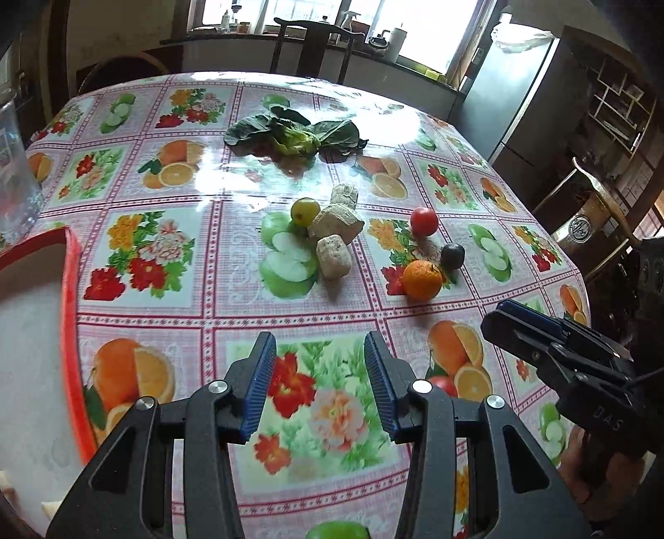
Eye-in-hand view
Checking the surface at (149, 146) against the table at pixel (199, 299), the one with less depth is the table at pixel (199, 299).
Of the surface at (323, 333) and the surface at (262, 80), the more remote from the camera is the surface at (262, 80).
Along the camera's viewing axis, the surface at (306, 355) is 6 inches out.
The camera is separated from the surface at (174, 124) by 10 inches.
